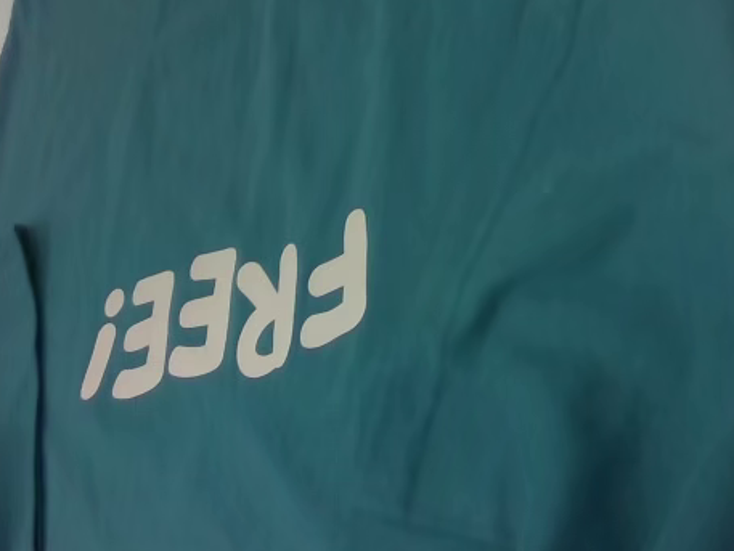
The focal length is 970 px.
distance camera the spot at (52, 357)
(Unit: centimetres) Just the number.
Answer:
48.0
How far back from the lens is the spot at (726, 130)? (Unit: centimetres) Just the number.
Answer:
25.4
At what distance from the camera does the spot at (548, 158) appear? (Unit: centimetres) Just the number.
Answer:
29.6
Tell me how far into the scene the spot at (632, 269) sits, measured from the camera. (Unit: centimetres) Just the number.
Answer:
26.2
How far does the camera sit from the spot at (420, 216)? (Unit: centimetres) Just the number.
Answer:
32.9
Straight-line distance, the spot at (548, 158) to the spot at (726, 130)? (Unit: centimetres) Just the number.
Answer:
5.8
